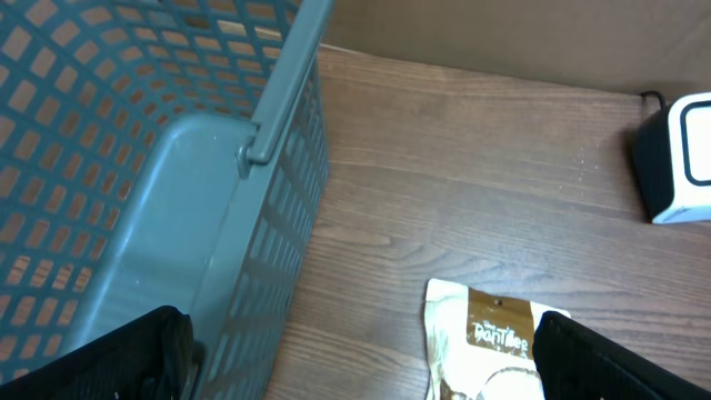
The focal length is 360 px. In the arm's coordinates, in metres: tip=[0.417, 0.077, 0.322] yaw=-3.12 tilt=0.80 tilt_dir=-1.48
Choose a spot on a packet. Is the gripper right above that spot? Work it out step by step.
Packet: at (480, 323)
Going straight down, the gripper lands at: (377, 329)
Error right in the picture ≈ 0.106 m
Error up in the picture ≈ 0.006 m
Picture right, in the arm's axes = (cos(yaw), sin(yaw)) = (cos(-3.12), sin(-3.12)) = (-1.000, -0.022)
Picture up, in the arm's axes = (-sin(yaw), cos(yaw)) = (0.022, -1.000)
Move = error right × picture right + error up × picture up = 0.106 × (-1.000, -0.022) + 0.006 × (0.022, -1.000) = (-0.106, -0.008) m
Goal = tip + move = (0.417, 0.077) + (-0.106, -0.008) = (0.311, 0.069) m
Length of the move = √((-0.106)² + (-0.008)²) = 0.106 m
Lined up (within 0.02 m)? 0.106 ≥ 0.02, so no
